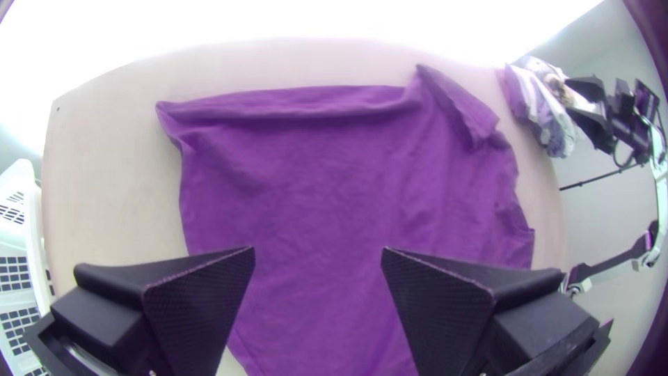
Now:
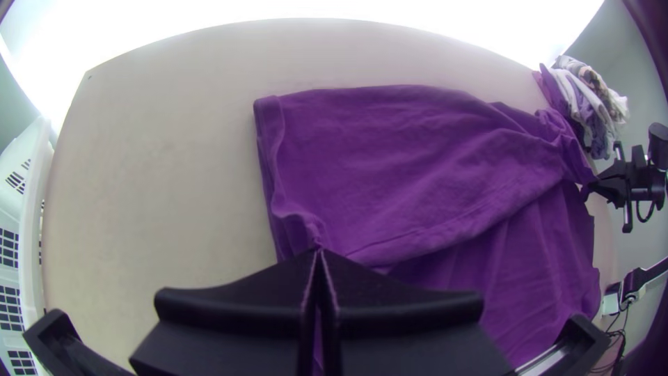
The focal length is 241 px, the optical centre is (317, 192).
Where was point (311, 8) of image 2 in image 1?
[267, 19]
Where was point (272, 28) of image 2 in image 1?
[227, 52]
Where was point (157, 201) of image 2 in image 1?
[150, 239]
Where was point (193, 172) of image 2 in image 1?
[174, 214]
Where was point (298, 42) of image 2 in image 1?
[252, 69]
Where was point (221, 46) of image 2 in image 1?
[180, 77]
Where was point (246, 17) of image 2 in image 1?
[203, 36]
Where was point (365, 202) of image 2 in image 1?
[305, 232]
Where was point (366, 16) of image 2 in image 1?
[322, 26]
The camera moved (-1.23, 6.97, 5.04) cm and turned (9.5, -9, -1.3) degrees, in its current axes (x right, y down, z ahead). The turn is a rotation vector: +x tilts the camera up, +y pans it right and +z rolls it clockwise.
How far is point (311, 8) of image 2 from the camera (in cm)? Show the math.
In image 1: (267, 19)
Lens distortion: too large to triangulate
Estimated depth ≈ 28.4 cm
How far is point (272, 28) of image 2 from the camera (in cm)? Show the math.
In image 1: (227, 52)
Lens distortion: too large to triangulate
Estimated depth ≈ 24.8 cm
